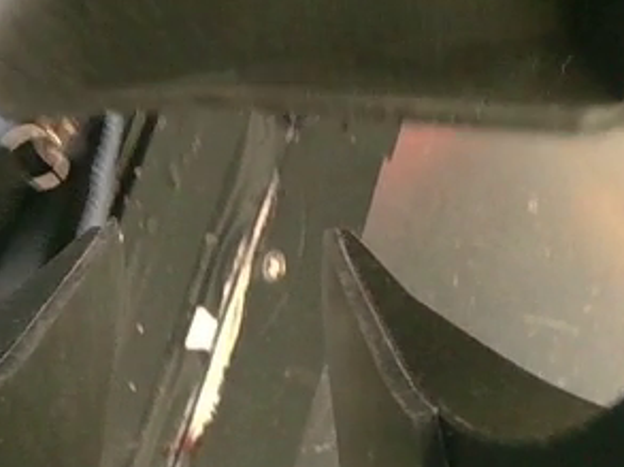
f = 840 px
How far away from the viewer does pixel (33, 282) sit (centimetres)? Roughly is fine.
11 cm
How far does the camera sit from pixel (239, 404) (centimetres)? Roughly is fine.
36 cm
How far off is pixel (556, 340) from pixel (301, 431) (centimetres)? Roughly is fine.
20 cm
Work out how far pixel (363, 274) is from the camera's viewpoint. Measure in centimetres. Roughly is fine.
12 cm
